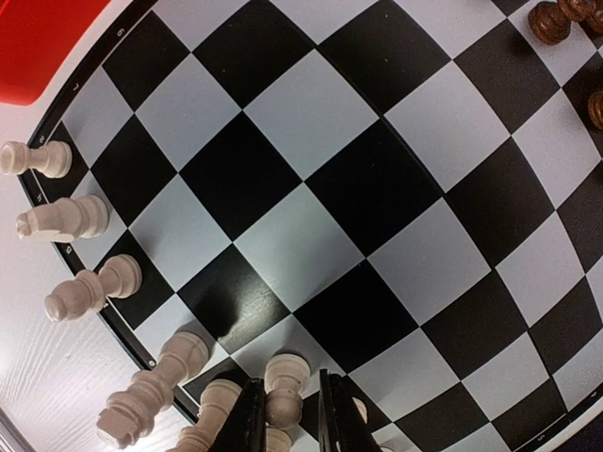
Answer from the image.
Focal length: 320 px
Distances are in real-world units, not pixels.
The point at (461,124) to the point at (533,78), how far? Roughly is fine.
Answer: 4 cm or so.
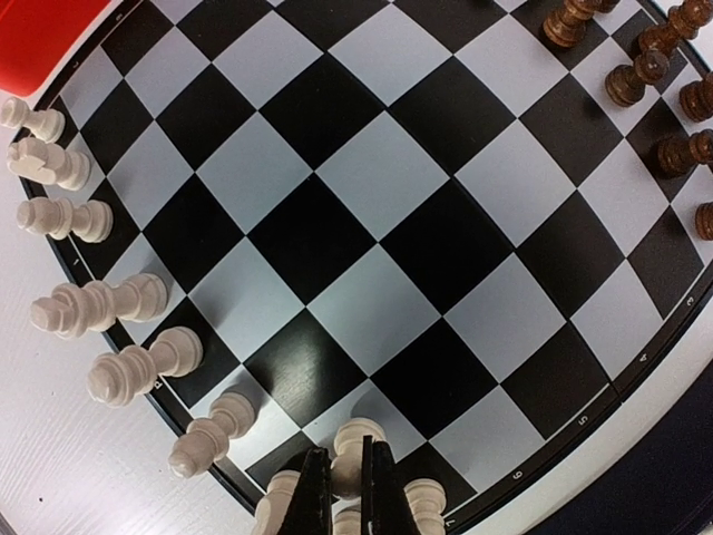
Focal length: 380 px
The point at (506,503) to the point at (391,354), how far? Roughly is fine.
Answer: 8 cm or so.
